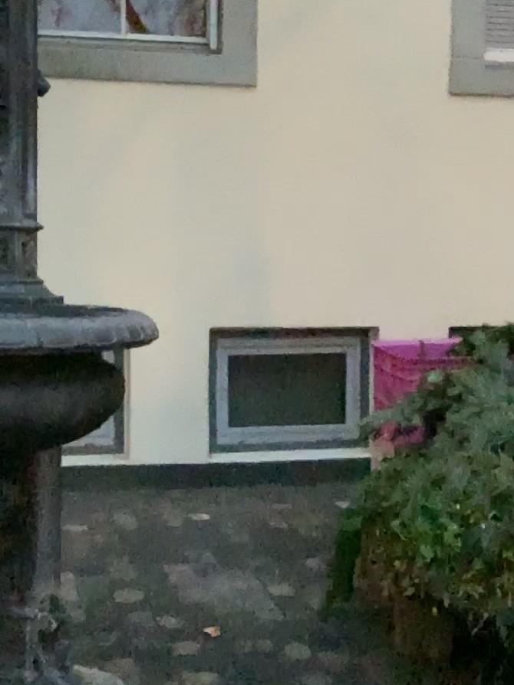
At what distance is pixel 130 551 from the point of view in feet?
13.7

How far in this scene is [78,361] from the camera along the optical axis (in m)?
2.11

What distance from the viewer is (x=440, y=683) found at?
3.14 meters

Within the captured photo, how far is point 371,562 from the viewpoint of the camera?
3.26 meters

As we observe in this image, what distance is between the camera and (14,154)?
2537 mm

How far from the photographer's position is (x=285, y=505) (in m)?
4.91

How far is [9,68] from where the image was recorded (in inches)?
97.8

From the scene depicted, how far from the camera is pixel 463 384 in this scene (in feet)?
10.9

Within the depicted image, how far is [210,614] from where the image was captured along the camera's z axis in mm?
3619
